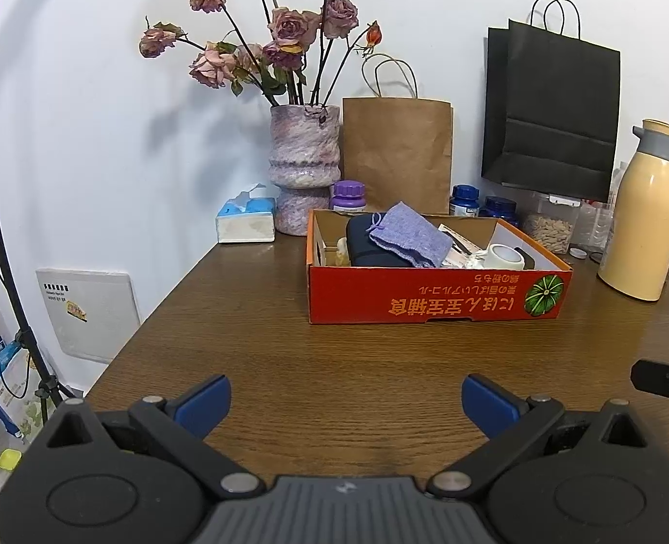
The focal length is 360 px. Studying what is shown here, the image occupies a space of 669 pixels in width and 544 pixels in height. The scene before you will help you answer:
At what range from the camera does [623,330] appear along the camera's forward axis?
1.250ft

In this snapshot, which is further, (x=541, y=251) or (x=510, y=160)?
(x=510, y=160)

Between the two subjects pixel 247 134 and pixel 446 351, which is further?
pixel 247 134

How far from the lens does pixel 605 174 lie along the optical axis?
549 millimetres

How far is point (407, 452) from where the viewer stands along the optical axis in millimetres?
238

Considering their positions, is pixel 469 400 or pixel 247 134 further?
pixel 247 134

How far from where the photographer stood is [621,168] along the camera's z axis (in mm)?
617

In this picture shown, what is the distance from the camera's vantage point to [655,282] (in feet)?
1.456

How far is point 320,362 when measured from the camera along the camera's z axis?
13.21 inches

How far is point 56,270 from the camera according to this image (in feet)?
2.854

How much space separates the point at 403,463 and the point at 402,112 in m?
0.569

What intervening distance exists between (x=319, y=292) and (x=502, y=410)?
0.930ft

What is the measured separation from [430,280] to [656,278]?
45.6 centimetres

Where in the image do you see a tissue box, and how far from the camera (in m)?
[245,219], 0.611 m

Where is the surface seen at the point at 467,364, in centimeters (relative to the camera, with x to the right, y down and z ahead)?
(13.1, 9.0, 33.2)

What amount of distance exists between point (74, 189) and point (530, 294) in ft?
3.416

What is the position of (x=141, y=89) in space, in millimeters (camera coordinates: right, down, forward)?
(-443, -420, 668)

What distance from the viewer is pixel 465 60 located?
606 mm
